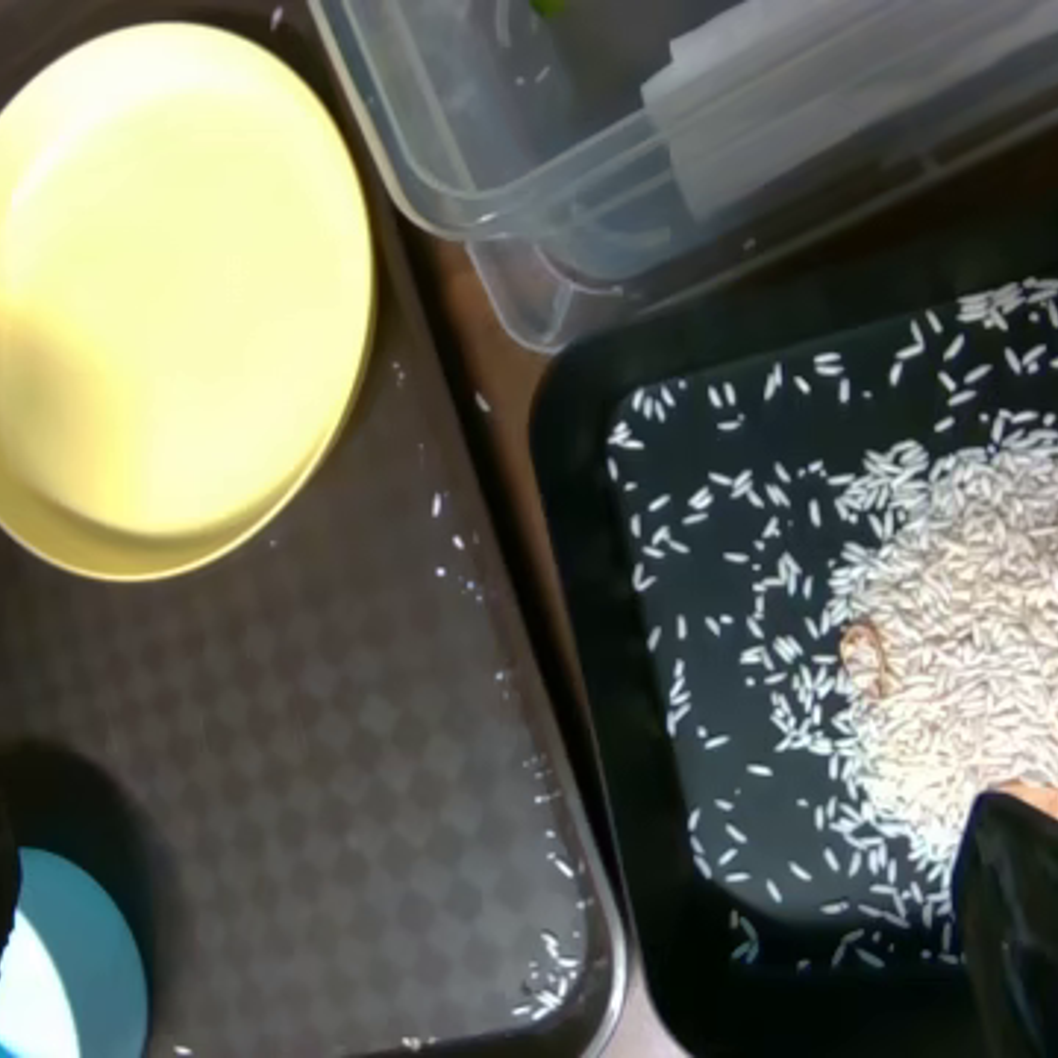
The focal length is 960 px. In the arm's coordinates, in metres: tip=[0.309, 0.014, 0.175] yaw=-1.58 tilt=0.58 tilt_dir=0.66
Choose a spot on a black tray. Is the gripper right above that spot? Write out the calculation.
Black tray: at (765, 1009)
Going straight down, the gripper lands at: (724, 666)
Gap right in the image: about 0.013 m
Gap up in the image: about -0.089 m
Image right, in the arm's axes = (cos(yaw), sin(yaw)) = (cos(-1.58), sin(-1.58)) = (-0.009, -1.000)
Image up, in the arm's axes = (-sin(yaw), cos(yaw)) = (1.000, -0.009)
Move = gap right * image right + gap up * image up = 0.013 * (-0.009, -1.000) + (-0.089) * (1.000, -0.009) = (-0.089, -0.012) m
Goal = tip + move = (0.309, 0.014) + (-0.089, -0.012) = (0.220, 0.002) m
Length of the move = sqrt((-0.089)^2 + (-0.012)^2) = 0.090 m
Lined up (within 0.02 m)? 0.090 >= 0.02, so no
